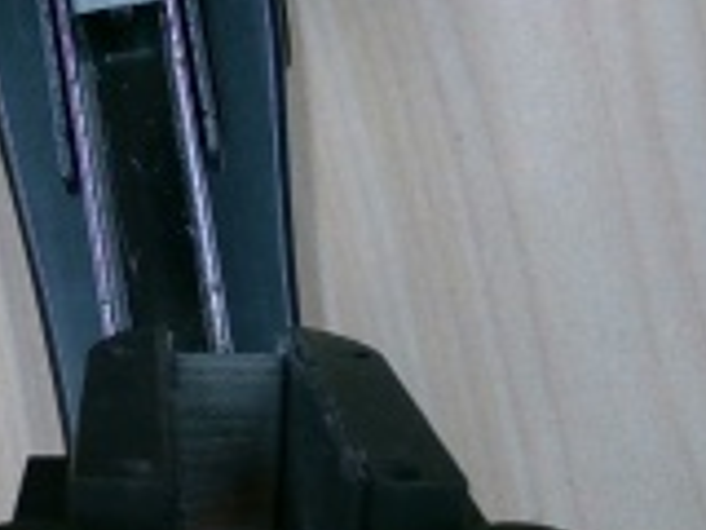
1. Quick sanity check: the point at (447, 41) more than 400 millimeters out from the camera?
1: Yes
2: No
2
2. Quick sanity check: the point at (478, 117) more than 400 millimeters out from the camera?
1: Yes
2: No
2
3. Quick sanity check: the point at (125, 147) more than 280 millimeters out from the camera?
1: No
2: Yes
1
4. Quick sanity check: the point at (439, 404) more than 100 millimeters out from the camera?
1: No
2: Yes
2
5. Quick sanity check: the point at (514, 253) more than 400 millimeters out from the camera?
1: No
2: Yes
1
